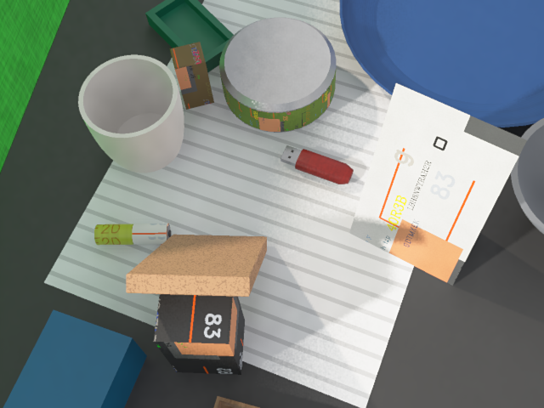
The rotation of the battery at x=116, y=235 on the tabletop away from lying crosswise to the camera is 0 degrees.
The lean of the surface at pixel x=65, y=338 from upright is 90 degrees.
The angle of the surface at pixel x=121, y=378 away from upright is 0 degrees.
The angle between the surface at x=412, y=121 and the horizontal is 70 degrees.
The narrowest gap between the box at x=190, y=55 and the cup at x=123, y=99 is 0.6 centimeters.
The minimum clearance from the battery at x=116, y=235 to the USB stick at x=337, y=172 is 9.2 centimeters.
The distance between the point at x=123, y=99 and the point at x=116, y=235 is 10.6 centimeters.
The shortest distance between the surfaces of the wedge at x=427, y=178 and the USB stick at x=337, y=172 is 1.8 centimeters.
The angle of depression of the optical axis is 64 degrees.
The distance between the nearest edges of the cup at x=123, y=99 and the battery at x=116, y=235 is 4.1 centimeters.
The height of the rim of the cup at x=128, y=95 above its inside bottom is 5.8 centimeters.
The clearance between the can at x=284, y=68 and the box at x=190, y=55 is 0.8 centimeters.
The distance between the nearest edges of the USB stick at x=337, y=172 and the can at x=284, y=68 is 1.3 centimeters.
